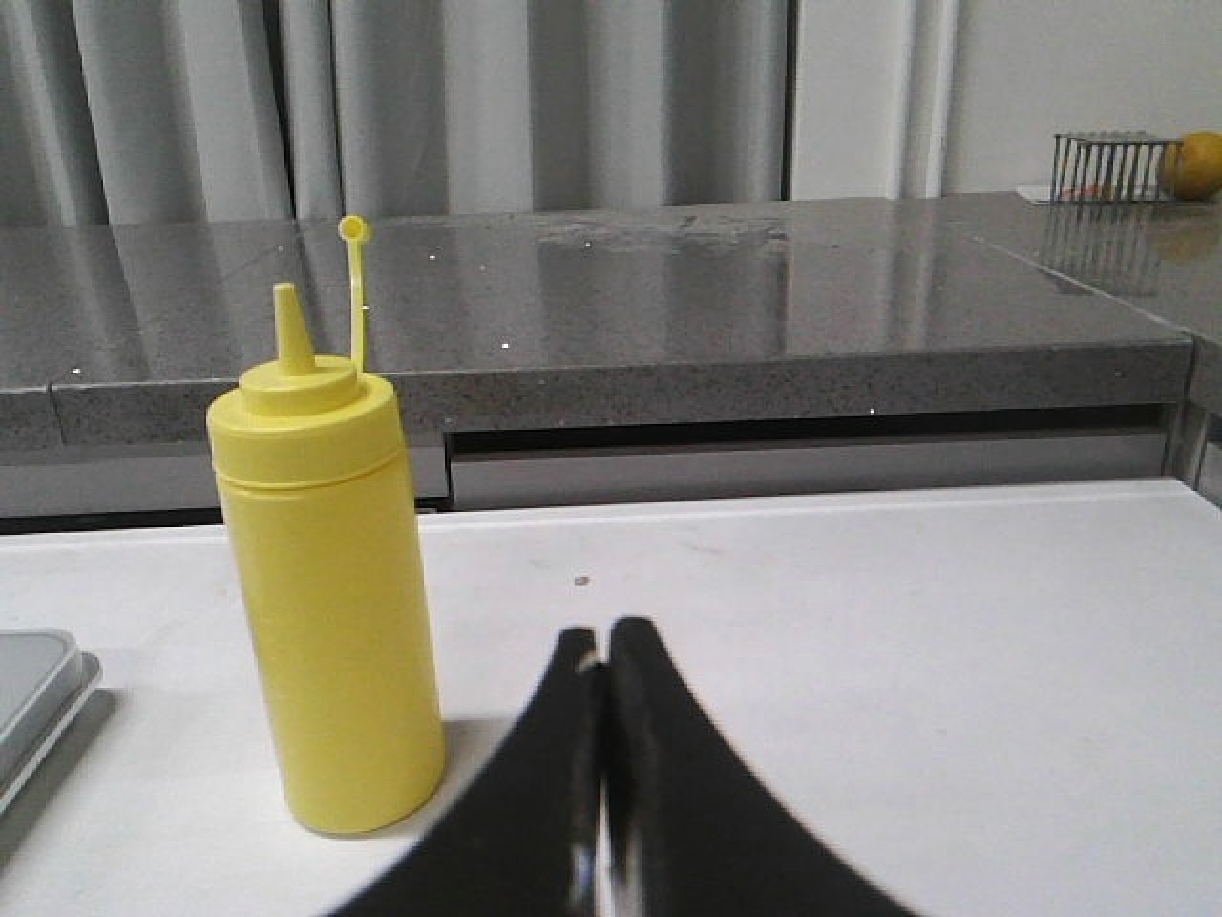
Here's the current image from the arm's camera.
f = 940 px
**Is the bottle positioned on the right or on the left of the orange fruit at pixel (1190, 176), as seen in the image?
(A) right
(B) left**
B

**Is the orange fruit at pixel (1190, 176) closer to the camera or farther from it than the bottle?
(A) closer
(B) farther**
B

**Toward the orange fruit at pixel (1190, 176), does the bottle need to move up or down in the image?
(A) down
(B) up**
B

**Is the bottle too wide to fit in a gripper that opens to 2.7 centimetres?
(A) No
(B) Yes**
B

